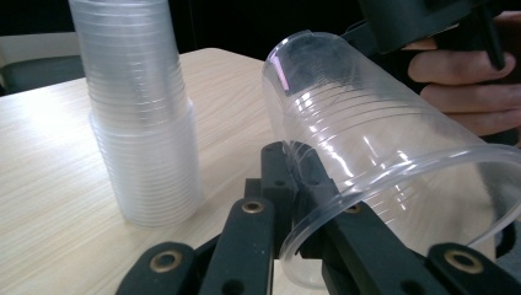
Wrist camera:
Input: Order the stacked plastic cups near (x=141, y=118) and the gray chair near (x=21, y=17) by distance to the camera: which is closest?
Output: The stacked plastic cups
